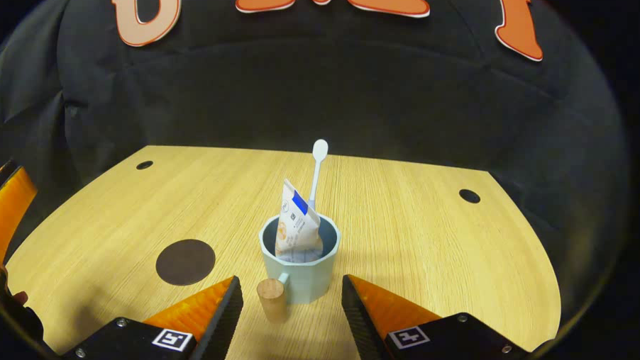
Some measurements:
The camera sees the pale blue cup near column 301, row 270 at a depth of 0.163m.
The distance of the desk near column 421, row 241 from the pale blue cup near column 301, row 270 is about 0.207m.
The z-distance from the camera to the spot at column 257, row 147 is 0.527m.
